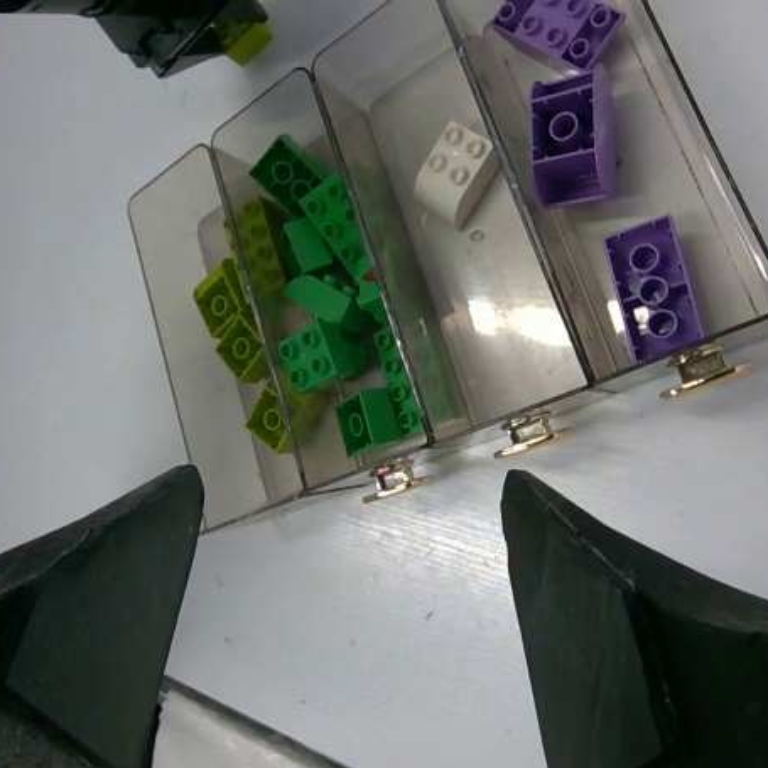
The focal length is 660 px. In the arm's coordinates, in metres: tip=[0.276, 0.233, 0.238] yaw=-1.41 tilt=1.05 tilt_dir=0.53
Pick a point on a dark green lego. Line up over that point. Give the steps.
Dark green lego: at (286, 169)
Where the gripper would land: (603, 463)
Gap right in the image ≈ -0.179 m
Gap up in the image ≈ 0.181 m
Image right, in the arm's axes = (cos(yaw), sin(yaw)) = (cos(-1.41), sin(-1.41)) = (0.160, -0.987)
Image up, in the arm's axes = (-sin(yaw), cos(yaw)) = (0.987, 0.160)
Move = gap right × image right + gap up × image up = -0.179 × (0.160, -0.987) + 0.181 × (0.987, 0.160) = (0.150, 0.206) m
Goal = tip + move = (0.276, 0.233) + (0.150, 0.206) = (0.426, 0.439) m
Length of the move = √(0.150² + 0.206²) = 0.255 m
Lined up before the move (within 0.02 m)? 0.255 ≥ 0.02, so no
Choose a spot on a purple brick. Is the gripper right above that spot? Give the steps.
Purple brick: at (654, 291)
Where the gripper would land: (603, 463)
Gap right in the image ≈ 0.028 m
Gap up in the image ≈ 0.082 m
Image right, in the arm's axes = (cos(yaw), sin(yaw)) = (cos(-1.41), sin(-1.41)) = (0.160, -0.987)
Image up, in the arm's axes = (-sin(yaw), cos(yaw)) = (0.987, 0.160)
Move = gap right × image right + gap up × image up = 0.028 × (0.160, -0.987) + 0.082 × (0.987, 0.160) = (0.085, -0.015) m
Goal = tip + move = (0.276, 0.233) + (0.085, -0.015) = (0.361, 0.218) m
Length of the move = √(0.085² + (-0.015)²) = 0.086 m
Lined up (within 0.02 m)? 0.086 ≥ 0.02, so no
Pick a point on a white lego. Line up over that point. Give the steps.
White lego: at (458, 169)
Where the gripper would land: (603, 463)
Gap right in the image ≈ -0.065 m
Gap up in the image ≈ 0.156 m
Image right, in the arm's axes = (cos(yaw), sin(yaw)) = (cos(-1.41), sin(-1.41)) = (0.160, -0.987)
Image up, in the arm's axes = (-sin(yaw), cos(yaw)) = (0.987, 0.160)
Move = gap right × image right + gap up × image up = -0.065 × (0.160, -0.987) + 0.156 × (0.987, 0.160) = (0.144, 0.089) m
Goal = tip + move = (0.276, 0.233) + (0.144, 0.089) = (0.420, 0.322) m
Length of the move = √(0.144² + 0.089²) = 0.169 m
Lined up before the move (within 0.02 m)? 0.169 ≥ 0.02, so no
